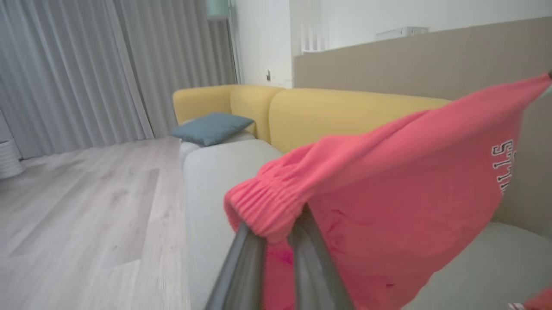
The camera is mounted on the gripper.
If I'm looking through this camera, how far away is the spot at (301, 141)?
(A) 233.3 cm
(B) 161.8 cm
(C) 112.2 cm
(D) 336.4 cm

C

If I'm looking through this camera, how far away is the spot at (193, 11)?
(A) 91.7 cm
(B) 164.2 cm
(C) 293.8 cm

C

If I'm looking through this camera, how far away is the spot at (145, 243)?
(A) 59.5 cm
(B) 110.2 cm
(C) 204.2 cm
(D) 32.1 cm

B

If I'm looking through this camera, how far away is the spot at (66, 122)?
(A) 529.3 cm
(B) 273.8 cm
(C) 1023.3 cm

B

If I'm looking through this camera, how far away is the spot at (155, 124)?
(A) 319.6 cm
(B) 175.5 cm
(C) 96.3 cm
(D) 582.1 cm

A

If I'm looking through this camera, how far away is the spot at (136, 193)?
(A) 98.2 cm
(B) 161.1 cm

B

